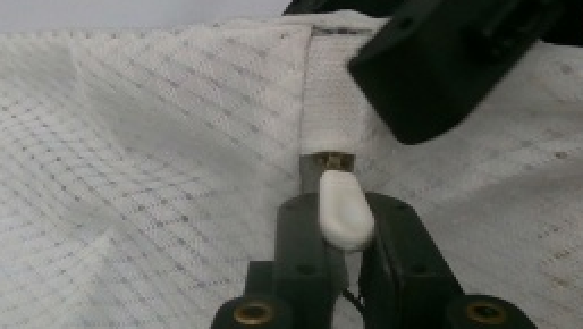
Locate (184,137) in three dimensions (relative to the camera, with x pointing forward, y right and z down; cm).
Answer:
(13.0, -2.8, -0.7)

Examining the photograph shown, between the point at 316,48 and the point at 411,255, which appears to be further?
the point at 316,48

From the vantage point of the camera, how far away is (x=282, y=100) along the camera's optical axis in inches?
4.37

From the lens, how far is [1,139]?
18.2 centimetres

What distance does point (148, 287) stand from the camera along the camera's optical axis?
0.14 m

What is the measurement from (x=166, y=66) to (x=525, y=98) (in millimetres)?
96

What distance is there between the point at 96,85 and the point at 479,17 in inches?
3.87

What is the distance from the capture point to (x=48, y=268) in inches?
6.20

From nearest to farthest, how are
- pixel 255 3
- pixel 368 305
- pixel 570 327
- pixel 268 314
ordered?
pixel 268 314 < pixel 368 305 < pixel 570 327 < pixel 255 3

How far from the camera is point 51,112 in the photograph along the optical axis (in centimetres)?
17.9

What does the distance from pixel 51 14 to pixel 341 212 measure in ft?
0.79

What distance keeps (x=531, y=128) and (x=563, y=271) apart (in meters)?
0.04

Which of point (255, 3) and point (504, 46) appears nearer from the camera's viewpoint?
point (504, 46)

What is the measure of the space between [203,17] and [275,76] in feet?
0.59

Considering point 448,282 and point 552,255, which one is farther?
point 552,255

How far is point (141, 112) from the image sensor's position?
0.13 metres

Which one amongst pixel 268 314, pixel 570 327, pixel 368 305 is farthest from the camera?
pixel 570 327

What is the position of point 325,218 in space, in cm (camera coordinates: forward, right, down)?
(9.4, 0.7, 1.1)

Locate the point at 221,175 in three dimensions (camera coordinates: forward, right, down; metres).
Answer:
(0.134, -0.019, 0.003)

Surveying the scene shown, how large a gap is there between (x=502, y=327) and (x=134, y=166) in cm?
11.9

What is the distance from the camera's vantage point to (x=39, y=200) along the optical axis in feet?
0.55

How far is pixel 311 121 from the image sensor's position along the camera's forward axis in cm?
11.1

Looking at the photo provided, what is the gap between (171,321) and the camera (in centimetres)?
13.7
